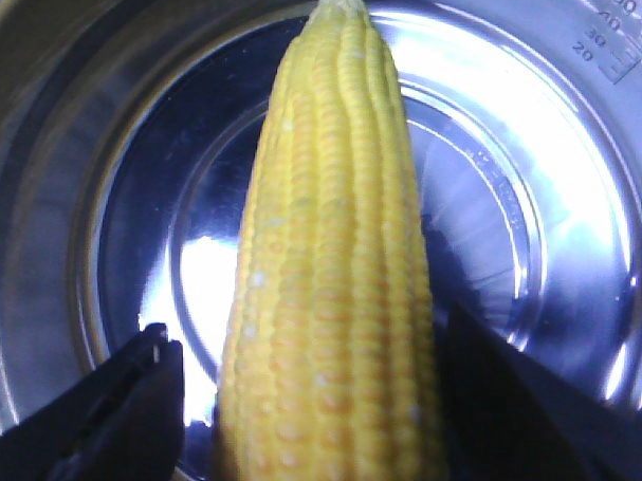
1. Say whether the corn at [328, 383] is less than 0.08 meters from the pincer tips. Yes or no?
Yes
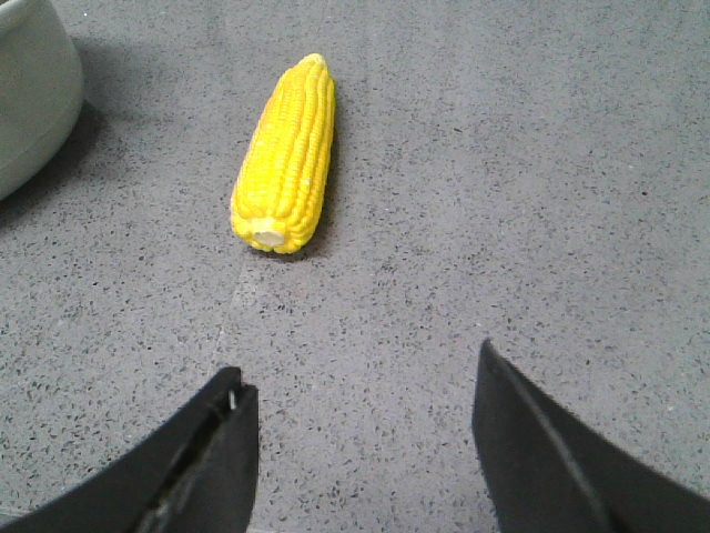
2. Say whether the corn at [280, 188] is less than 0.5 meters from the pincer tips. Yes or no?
Yes
